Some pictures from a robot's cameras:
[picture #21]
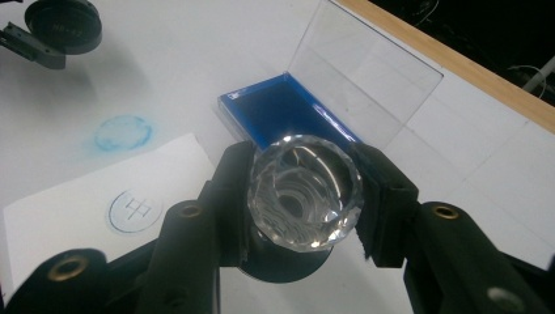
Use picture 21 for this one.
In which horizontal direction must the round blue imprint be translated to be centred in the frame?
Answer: Right
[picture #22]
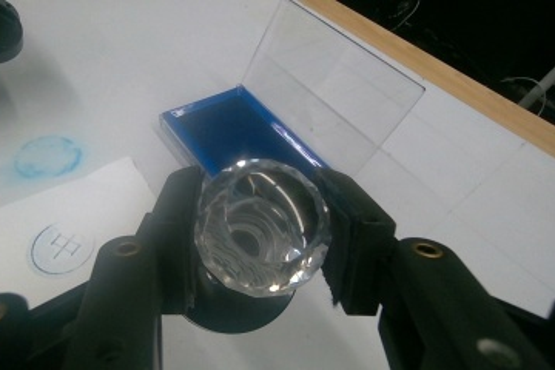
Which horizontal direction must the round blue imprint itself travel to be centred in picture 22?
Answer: Right
